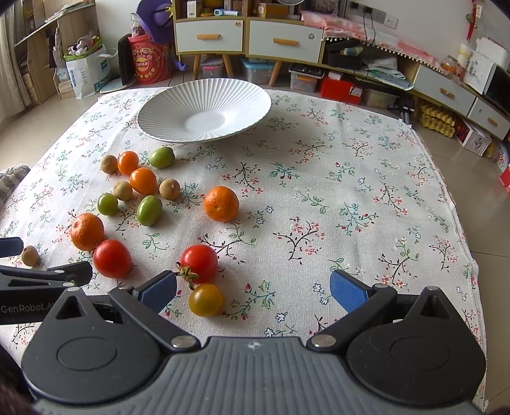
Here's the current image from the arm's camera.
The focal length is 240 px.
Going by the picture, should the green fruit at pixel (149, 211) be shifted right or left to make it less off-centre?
Right

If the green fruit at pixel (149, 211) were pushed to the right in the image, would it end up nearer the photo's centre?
Yes

